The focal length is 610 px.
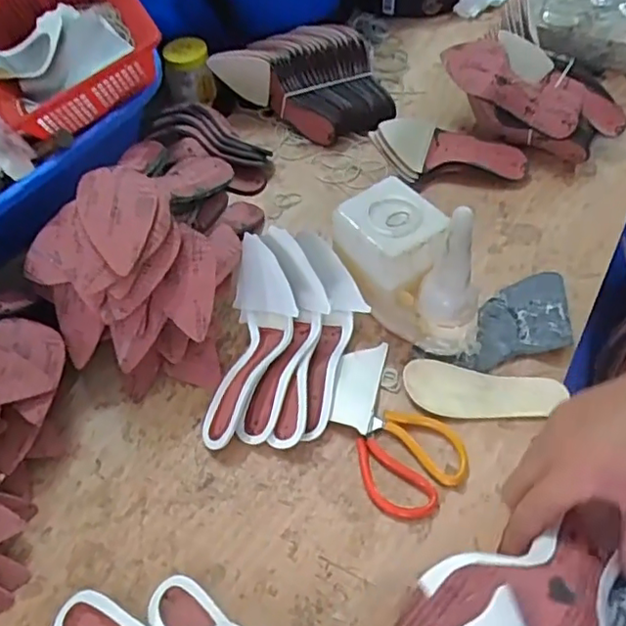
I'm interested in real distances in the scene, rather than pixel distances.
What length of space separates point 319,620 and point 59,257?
0.473m

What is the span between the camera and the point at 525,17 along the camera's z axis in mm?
1075

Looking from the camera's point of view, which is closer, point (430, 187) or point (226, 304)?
point (226, 304)

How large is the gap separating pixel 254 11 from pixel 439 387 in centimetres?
69.4

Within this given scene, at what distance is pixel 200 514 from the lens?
0.643 meters

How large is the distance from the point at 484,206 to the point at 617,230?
0.612 ft

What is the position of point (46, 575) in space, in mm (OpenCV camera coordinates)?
(-269, 265, 616)

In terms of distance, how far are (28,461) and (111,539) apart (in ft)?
0.462

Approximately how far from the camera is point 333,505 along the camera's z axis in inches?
25.32

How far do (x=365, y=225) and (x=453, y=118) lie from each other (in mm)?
453

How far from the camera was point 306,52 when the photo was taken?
1.009 meters

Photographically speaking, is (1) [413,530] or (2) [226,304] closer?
(1) [413,530]

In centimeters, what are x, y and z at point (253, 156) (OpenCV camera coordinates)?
(-9.2, -24.2, 94.6)

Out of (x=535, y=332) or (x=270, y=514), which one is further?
(x=535, y=332)

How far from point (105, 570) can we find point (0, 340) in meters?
0.270

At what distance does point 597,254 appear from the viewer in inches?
33.08

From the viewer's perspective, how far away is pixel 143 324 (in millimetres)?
672

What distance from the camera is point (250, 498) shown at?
25.68 inches

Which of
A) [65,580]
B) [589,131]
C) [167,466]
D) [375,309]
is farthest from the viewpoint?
[589,131]

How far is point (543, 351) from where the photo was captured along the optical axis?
0.731 metres

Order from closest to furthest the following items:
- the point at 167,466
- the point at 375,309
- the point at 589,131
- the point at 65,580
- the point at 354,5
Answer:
1. the point at 65,580
2. the point at 167,466
3. the point at 375,309
4. the point at 589,131
5. the point at 354,5

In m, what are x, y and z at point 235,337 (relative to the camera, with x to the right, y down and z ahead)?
(-0.100, 0.032, 0.788)

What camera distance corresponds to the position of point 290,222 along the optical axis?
893mm
